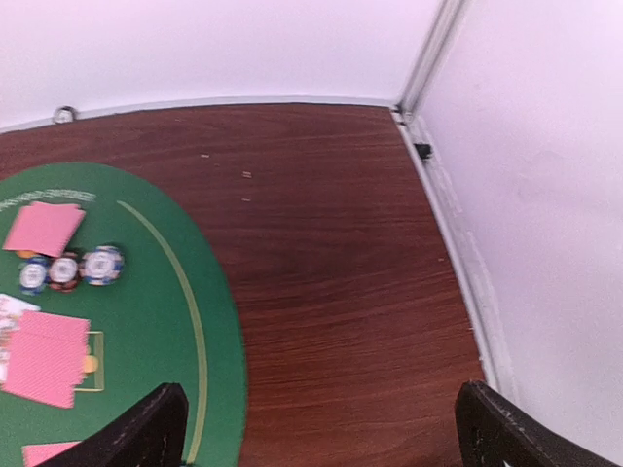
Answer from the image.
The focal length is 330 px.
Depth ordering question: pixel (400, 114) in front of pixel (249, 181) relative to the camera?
No

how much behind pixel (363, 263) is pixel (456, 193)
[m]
Pixel (456, 193) sits deeper in the scene than pixel (363, 263), by 0.099 m.

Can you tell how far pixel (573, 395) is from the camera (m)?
The depth of pixel (573, 395) is 0.229 m.

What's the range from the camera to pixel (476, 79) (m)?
The range from the camera to pixel (476, 79) is 0.366 m.

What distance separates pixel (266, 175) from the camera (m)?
The image puts pixel (266, 175) at a depth of 0.370 m.

